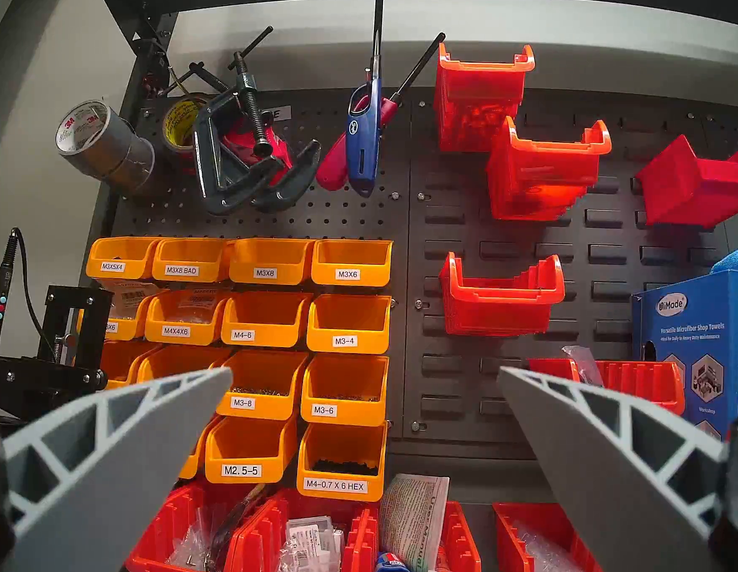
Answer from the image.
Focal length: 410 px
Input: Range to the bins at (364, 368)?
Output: 48.9 cm.
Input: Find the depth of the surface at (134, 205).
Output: 60.3 cm.
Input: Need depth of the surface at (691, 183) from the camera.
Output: 42.0 cm.
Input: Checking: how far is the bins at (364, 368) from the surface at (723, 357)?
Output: 35.8 cm.
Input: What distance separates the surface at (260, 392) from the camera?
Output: 46.6 cm.
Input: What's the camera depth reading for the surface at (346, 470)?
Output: 46.7 cm.
